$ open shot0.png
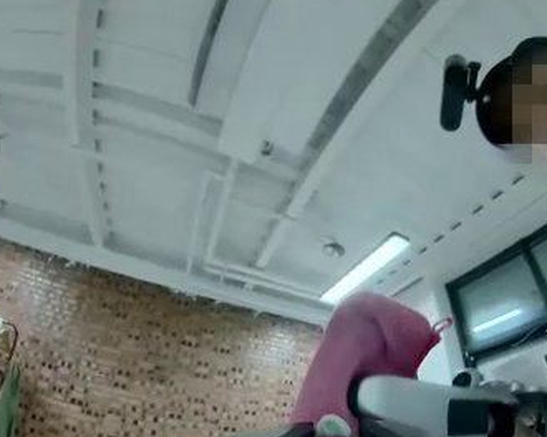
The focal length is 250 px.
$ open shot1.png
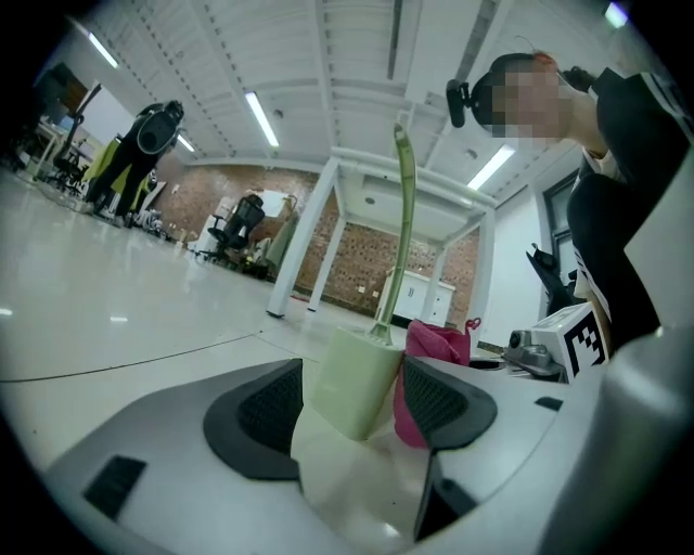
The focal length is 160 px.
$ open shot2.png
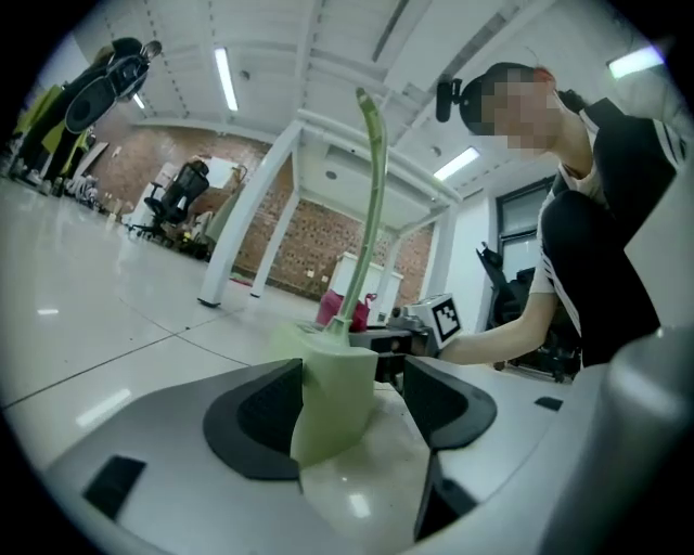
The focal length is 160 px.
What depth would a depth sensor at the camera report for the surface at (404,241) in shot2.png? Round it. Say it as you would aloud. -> Three hundred twenty-two centimetres.
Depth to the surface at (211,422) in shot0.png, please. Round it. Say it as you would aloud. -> One hundred eighty-nine centimetres.
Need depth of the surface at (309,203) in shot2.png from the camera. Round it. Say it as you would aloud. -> Two hundred sixty-five centimetres.
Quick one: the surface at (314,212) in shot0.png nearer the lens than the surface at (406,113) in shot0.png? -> No.
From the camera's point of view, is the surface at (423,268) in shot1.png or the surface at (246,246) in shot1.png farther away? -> The surface at (423,268) in shot1.png.
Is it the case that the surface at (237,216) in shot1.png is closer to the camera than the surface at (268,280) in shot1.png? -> Yes.
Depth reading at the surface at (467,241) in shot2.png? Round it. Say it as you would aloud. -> Two hundred fifty centimetres.
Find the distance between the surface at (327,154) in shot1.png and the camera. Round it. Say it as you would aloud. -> Three hundred centimetres.
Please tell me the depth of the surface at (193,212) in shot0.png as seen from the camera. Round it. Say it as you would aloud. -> Two hundred fifty-six centimetres.
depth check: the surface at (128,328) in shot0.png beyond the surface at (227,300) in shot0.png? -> No.
